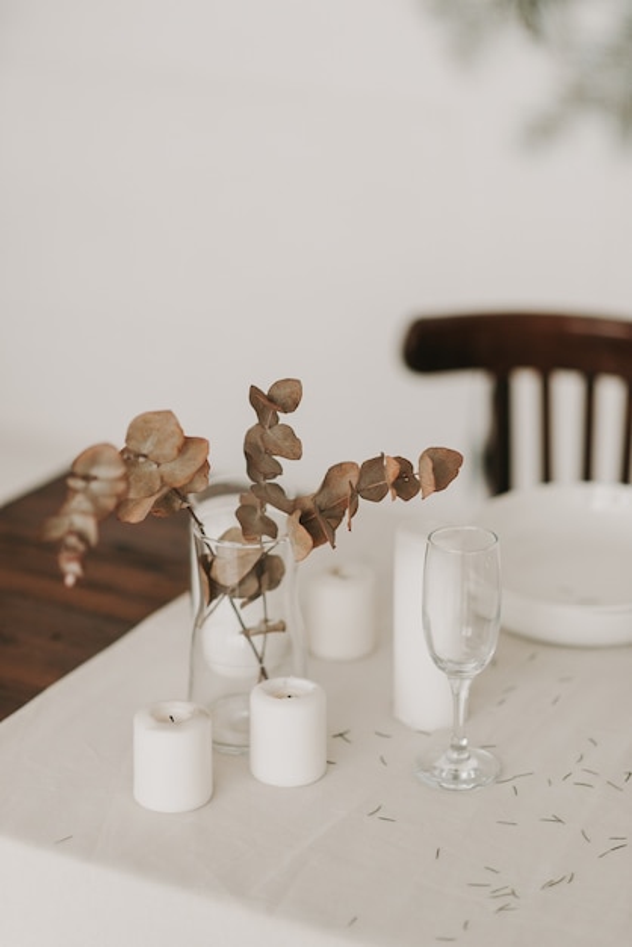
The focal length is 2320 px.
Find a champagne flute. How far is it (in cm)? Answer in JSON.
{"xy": [461, 639], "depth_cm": 159.1}
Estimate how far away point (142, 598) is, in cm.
194.1
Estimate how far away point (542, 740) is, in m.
1.704
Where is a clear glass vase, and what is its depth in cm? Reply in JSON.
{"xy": [241, 619], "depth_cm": 166.9}
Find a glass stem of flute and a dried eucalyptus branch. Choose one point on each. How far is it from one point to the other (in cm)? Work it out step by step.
Glass stem of flute: at (460, 717), depth ≈ 164.2 cm
Dried eucalyptus branch: at (185, 475), depth ≈ 157.7 cm
Difference in the image plane ≈ 25.7 cm
Depth difference = 164.2 − 157.7 = 6.5 cm
Straight-line distance = √(difference in the image plane² + depth difference²) = √(25.7² + 6.5²) = 26.5 cm
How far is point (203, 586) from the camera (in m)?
1.649
